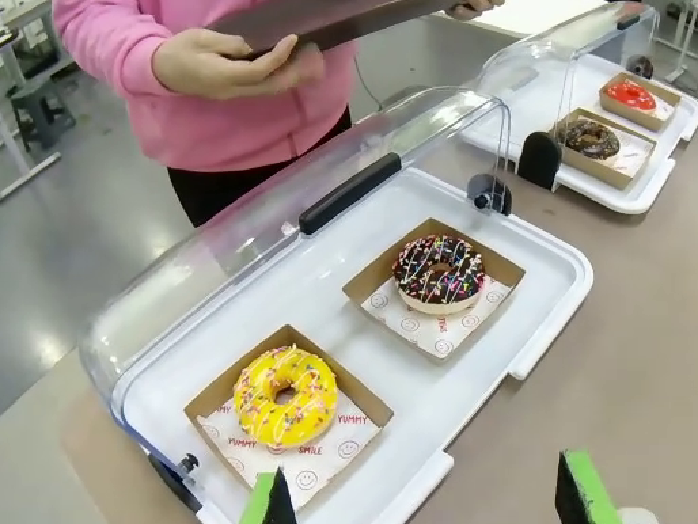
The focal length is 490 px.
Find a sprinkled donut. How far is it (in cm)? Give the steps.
Position in the image: (439, 273)
Edge pixels: (394, 274), (484, 274)
Size in the image = 484 − 394 = 90 px
Physical size ≈ 9.0 cm
Depth = focal length × physical size ÷ size in the image = 490 × 9.0 ÷ 90 = 49.0 cm
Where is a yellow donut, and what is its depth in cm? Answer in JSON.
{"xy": [288, 424], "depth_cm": 39.8}
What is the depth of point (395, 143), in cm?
37.7
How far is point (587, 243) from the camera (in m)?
0.57
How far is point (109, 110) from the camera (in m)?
2.62
